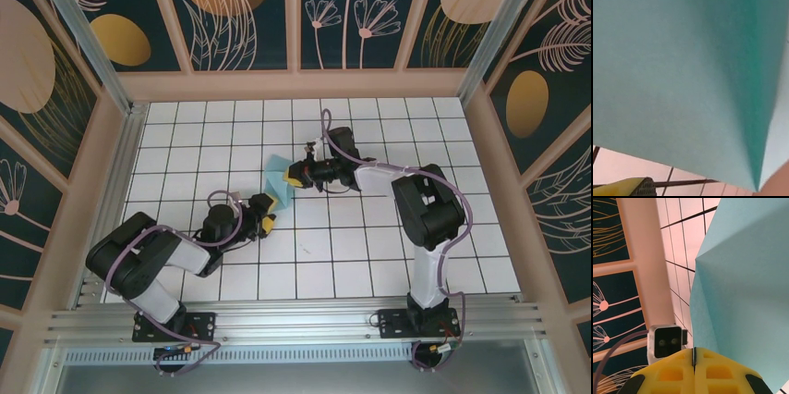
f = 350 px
**Question:** Can you tell me which is farther away, the point at (653, 192) or the point at (782, 182)?
(1) the point at (653, 192)
(2) the point at (782, 182)
**Answer:** 2

**Question:** Tell me the distance from the camera to the point at (602, 173).
(1) 9 cm
(2) 35 cm
(3) 18 cm
(4) 68 cm
**Answer:** 3

**Question:** I'd like to know which is nearer the camera: the point at (651, 194) or the point at (617, 157).
(1) the point at (651, 194)
(2) the point at (617, 157)
**Answer:** 1

**Question:** how far away is the point at (617, 157) from the point at (651, 194)
(1) 9 cm
(2) 5 cm
**Answer:** 1

**Question:** distance the point at (653, 192) and the point at (782, 182)
(1) 67 cm
(2) 34 cm
**Answer:** 1

